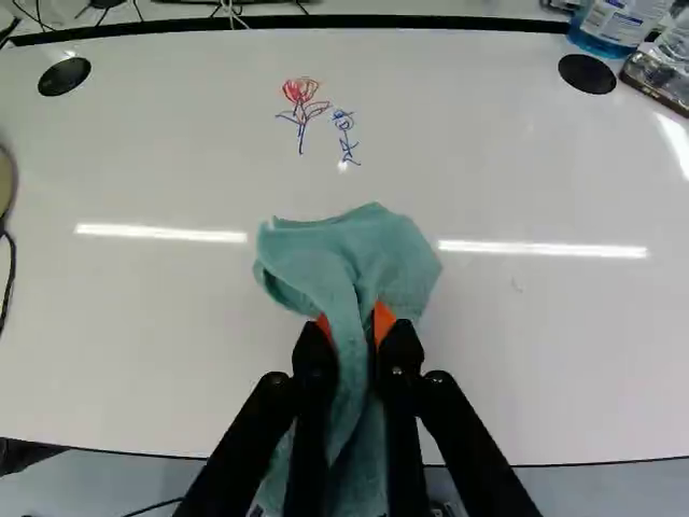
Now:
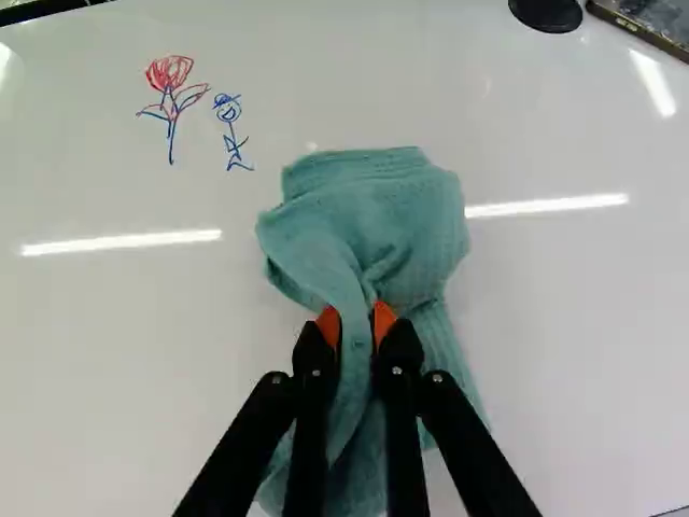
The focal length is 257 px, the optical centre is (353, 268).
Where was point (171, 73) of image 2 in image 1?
[302, 91]
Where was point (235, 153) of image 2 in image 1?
[348, 152]
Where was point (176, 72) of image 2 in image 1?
[305, 90]
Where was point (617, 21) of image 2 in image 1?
[643, 89]
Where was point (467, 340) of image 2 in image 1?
[517, 304]
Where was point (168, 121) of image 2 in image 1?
[299, 124]
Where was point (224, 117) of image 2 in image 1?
[340, 127]
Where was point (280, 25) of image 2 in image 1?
[384, 66]
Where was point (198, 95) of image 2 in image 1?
[322, 109]
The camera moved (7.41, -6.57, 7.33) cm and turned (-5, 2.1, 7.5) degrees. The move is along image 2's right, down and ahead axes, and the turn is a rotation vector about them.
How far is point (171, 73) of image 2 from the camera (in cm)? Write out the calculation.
Same point in image 1: (302, 91)
Lens distortion: small
Without the rotation = (302, 91) rotated by (5, -2.1, -7.5) degrees = (262, 63)
Disparity in x = 262 - 171 = 91 px
Pixels from centre = 262 - 353 = -91 px
Depth = (focal length * move right - pixels from centre * move ahead) / disparity = (257 * 7.41 - (-91) * 7.33) / 91 = (1904.37 - (-667.03)) / 91 = 2571.4 / 91 = 28.3 cm
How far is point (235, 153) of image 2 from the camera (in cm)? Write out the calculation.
Same point in image 1: (348, 152)
Lens distortion: small
Without the rotation = (348, 152) rotated by (5, -2.1, -7.5) degrees = (321, 126)
Disparity in x = 321 - 235 = 86 px
Pixels from centre = 321 - 353 = -32 px
Depth = (focal length * move right - pixels from centre * move ahead) / disparity = (257 * 7.41 - (-32) * 7.33) / 86 = (1904.37 - (-234.56)) / 86 = 2138.93 / 86 = 24.9 cm
